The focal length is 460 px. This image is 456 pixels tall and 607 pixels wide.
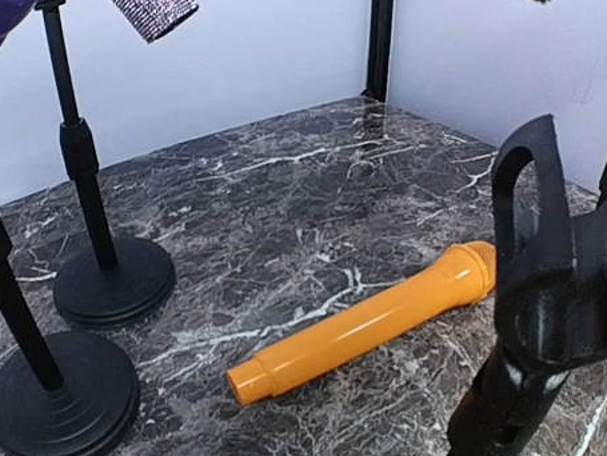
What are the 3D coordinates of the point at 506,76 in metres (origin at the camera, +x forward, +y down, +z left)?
(0.665, -0.246, -0.327)

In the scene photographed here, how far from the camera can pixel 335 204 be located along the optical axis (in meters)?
0.489

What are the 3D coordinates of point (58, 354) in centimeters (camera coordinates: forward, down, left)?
(27.8, 8.6, 17.0)

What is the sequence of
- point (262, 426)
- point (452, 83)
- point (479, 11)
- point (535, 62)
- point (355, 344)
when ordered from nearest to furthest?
point (262, 426) < point (355, 344) < point (535, 62) < point (479, 11) < point (452, 83)

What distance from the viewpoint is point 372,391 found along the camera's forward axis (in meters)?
0.289

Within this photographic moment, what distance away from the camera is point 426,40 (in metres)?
0.760

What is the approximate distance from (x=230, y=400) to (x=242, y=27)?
55.1 cm

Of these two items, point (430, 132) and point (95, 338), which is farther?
point (430, 132)

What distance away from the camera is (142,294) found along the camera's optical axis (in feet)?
1.114

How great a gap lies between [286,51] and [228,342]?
53.9 cm

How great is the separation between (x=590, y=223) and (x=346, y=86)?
2.565 ft

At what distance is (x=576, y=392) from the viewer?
279 mm

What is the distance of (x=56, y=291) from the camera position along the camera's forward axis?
1.106ft

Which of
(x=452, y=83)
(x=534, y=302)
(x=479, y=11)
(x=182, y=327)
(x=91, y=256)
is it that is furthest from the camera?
(x=452, y=83)

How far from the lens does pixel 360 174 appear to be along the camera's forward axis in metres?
0.551

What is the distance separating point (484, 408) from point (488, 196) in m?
0.454

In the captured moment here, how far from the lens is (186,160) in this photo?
57.5 centimetres

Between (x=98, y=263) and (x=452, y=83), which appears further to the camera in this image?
(x=452, y=83)

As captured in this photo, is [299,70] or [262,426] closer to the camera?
[262,426]

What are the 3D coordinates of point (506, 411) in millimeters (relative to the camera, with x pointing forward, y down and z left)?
(101, 45, -51)

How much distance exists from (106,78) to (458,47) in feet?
1.838

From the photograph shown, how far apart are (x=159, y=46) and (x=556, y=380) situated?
0.613 m

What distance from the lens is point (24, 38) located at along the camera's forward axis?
449mm
